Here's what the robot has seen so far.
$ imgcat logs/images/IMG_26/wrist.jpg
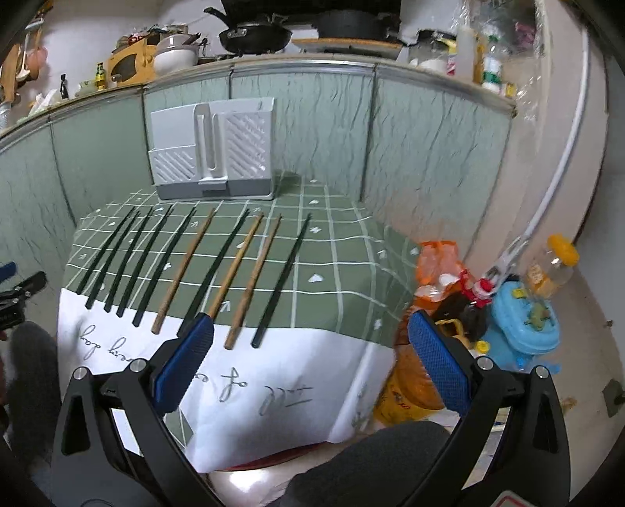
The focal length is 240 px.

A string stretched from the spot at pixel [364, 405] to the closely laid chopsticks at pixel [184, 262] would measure 31.5cm.
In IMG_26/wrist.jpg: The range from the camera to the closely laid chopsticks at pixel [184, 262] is 27.7cm.
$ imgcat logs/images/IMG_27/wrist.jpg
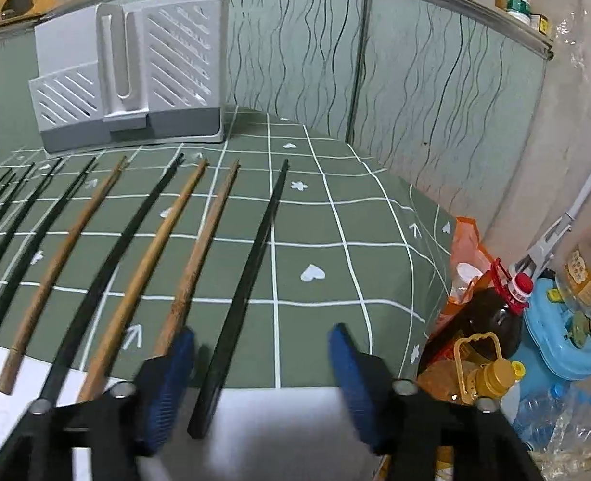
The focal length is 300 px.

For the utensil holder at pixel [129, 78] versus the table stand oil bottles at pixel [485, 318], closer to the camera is the utensil holder.
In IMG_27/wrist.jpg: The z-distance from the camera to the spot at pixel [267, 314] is 14.7cm.
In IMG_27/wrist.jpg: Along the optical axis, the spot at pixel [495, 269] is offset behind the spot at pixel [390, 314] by 25.1cm.
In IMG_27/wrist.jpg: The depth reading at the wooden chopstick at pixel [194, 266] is 16.4cm.
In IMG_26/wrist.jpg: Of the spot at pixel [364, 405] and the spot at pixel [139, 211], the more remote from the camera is the spot at pixel [139, 211].
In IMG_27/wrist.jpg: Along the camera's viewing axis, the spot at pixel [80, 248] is 16.0cm out.
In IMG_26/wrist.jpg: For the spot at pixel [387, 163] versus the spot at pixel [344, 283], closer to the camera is the spot at pixel [344, 283].
